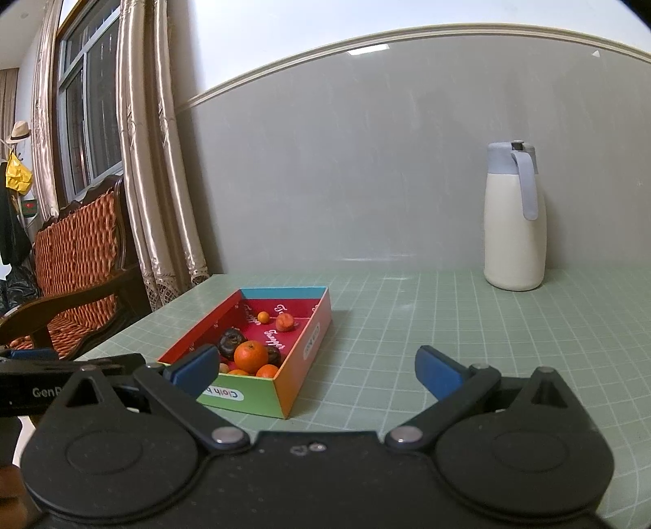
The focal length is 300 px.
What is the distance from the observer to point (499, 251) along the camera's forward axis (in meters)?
0.458

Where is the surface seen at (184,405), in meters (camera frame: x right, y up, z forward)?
(-0.034, -0.032, 0.066)

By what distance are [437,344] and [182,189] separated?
0.757m

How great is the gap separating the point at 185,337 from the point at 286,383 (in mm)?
169

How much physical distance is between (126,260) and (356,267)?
738mm

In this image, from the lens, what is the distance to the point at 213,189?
32.04 inches

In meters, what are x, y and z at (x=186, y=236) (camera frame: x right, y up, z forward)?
(-0.377, 0.115, 0.807)

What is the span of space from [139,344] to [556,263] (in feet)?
2.825

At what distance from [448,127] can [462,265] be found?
0.296 m

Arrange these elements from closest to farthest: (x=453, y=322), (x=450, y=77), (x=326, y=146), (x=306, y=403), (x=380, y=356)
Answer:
(x=306, y=403)
(x=380, y=356)
(x=453, y=322)
(x=450, y=77)
(x=326, y=146)

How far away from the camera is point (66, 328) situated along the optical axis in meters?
0.997

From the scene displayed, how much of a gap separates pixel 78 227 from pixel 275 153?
997mm

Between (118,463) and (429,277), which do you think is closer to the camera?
(118,463)

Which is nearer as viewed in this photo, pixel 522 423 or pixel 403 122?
pixel 522 423

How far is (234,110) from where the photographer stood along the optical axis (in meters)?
0.700

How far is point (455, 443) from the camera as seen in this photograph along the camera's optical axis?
1.99 inches

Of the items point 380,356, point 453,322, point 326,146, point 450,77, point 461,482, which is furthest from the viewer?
point 326,146

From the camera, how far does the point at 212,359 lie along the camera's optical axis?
0.379 ft

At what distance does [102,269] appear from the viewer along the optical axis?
2.891 ft

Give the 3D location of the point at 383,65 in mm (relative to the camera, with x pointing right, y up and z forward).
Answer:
(139, 454, 524)

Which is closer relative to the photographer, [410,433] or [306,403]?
[410,433]

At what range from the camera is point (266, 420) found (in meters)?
0.288

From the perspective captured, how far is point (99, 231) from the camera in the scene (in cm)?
88.2
